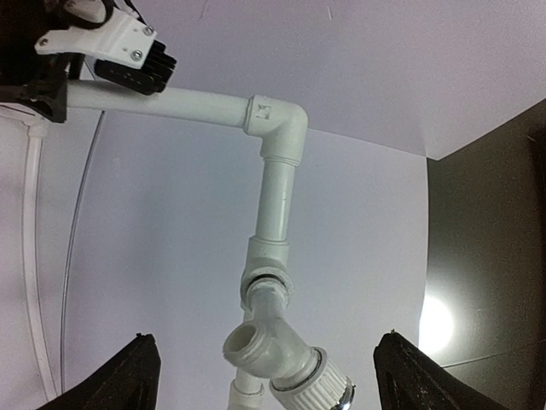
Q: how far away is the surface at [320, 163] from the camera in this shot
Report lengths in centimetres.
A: 73.7cm.
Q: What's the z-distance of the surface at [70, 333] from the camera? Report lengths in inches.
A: 21.6in.
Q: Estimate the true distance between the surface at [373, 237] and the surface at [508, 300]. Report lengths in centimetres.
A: 73.2cm.
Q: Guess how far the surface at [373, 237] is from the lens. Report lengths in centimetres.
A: 72.5cm.
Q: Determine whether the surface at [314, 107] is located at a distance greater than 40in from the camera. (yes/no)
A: No.
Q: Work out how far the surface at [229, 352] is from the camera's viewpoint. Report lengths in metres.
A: 0.121m.
